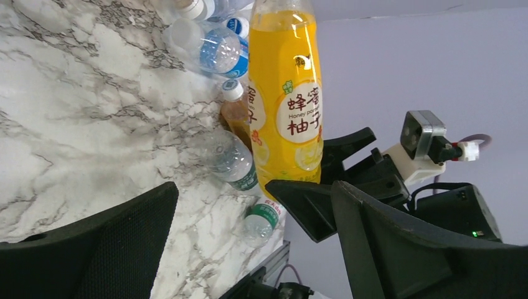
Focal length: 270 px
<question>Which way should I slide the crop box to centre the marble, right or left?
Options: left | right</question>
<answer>left</answer>
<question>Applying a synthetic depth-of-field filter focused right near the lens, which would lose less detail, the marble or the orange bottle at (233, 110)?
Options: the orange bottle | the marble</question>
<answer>the marble</answer>
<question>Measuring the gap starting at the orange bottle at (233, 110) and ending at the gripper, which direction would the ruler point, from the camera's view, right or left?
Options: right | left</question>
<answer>right</answer>
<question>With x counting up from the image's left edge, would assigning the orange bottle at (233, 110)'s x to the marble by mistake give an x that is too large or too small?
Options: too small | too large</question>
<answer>too large</answer>
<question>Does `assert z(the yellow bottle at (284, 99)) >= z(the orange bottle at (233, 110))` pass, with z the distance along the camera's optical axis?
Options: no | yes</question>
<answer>no</answer>
